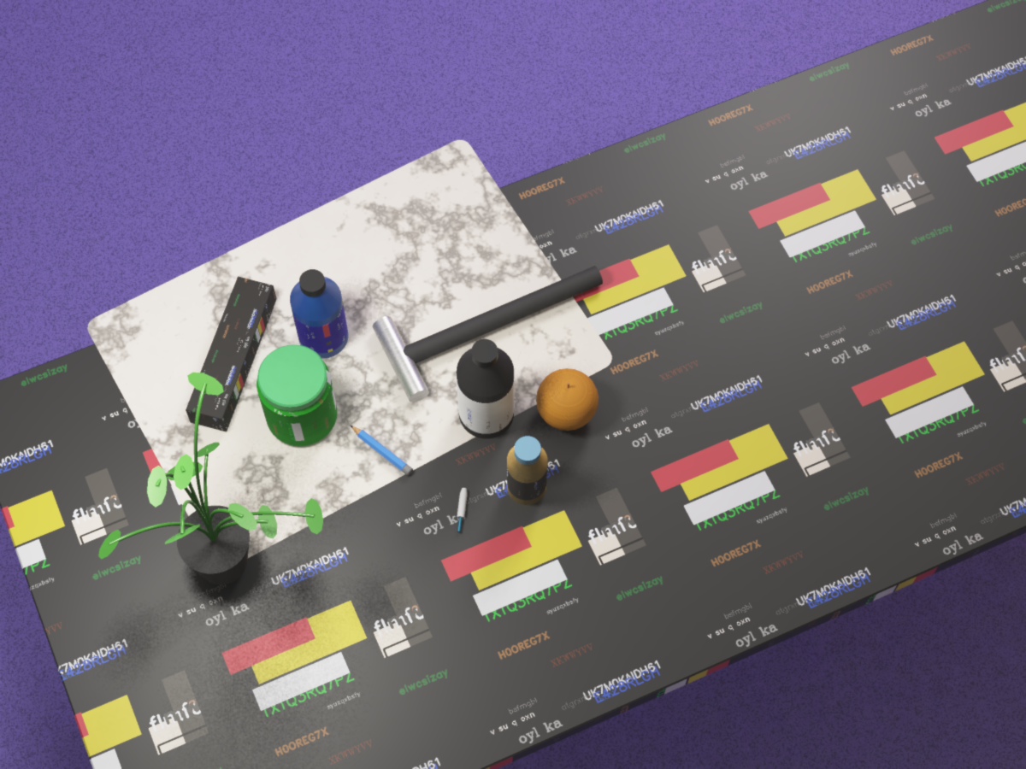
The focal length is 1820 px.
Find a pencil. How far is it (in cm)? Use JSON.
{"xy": [383, 450], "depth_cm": 216.4}
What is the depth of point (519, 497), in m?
2.130
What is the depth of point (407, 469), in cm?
215.3
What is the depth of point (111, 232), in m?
3.015
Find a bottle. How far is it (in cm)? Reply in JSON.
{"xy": [527, 471], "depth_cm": 206.5}
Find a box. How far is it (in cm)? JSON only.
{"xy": [233, 351], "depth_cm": 218.8}
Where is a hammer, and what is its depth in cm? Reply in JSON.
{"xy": [471, 328], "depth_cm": 221.8}
